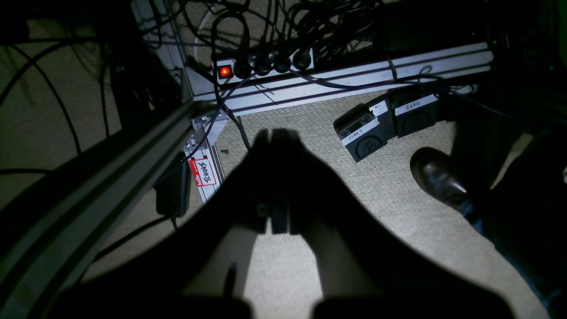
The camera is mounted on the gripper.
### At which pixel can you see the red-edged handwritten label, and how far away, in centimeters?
<203, 172>, 60.1 centimeters

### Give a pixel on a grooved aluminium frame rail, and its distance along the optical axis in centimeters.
<345, 82>, 51.8 centimeters

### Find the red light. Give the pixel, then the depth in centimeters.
<225, 71>, 50.8 centimeters

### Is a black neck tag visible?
No

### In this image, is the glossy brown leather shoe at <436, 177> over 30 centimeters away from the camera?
Yes

